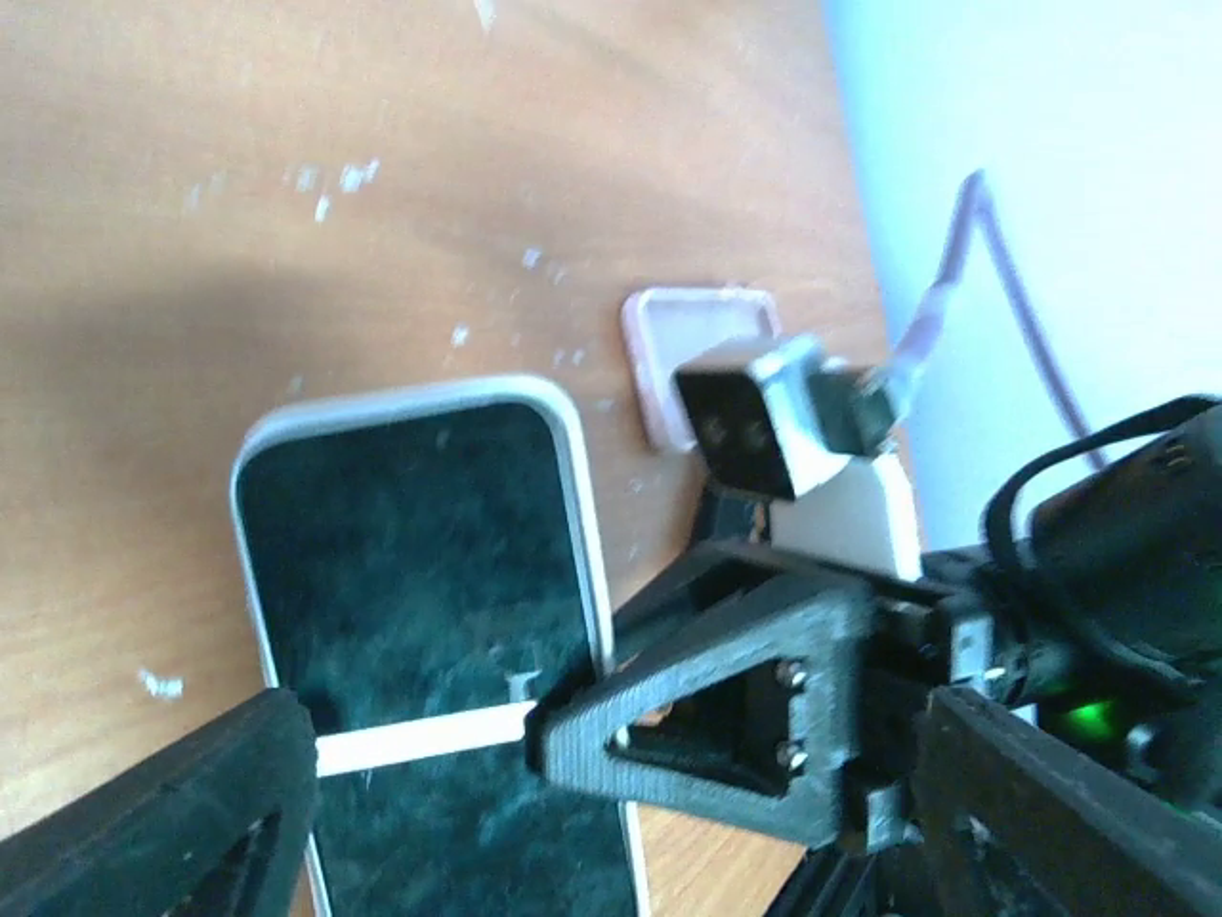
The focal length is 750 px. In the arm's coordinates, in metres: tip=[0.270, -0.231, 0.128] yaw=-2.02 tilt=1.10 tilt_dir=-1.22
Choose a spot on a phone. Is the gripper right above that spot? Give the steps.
Phone: at (417, 535)
Spot straight below the gripper: (165, 701)
Error right in the picture ≈ 0.021 m
Error up in the picture ≈ 0.035 m
Picture right, in the arm's axes = (cos(yaw), sin(yaw)) = (cos(-2.02), sin(-2.02)) = (-0.434, -0.901)
Picture up, in the arm's axes = (-sin(yaw), cos(yaw)) = (0.901, -0.434)
Move = error right · picture right + error up · picture up = 0.021 · (-0.434, -0.901) + 0.035 · (0.901, -0.434) = (0.022, -0.034) m
New position = tip + move = (0.270, -0.231) + (0.022, -0.034) = (0.292, -0.265) m
Distance to move = √(0.022² + (-0.034)²) = 0.040 m
Lined up (within 0.02 m)? 0.040 ≥ 0.02, so no
